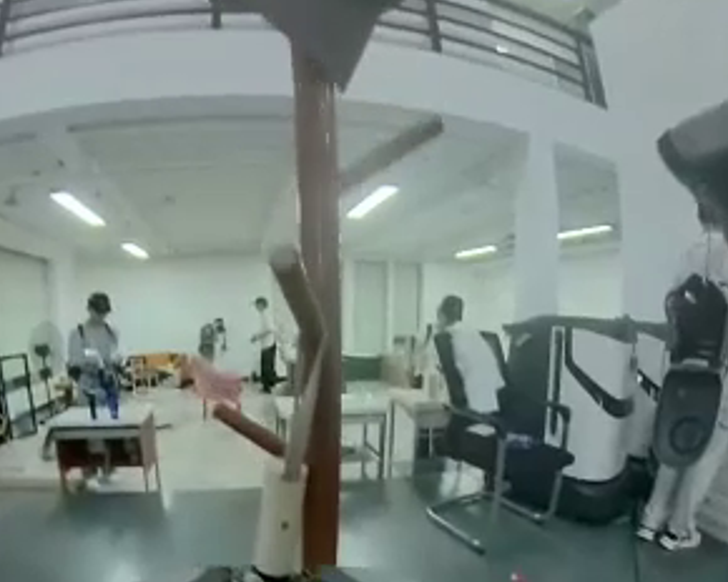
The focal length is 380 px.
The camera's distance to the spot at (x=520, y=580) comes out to 1.29 metres.
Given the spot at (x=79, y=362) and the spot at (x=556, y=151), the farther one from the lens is the spot at (x=556, y=151).
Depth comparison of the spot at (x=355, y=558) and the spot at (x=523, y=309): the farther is the spot at (x=523, y=309).
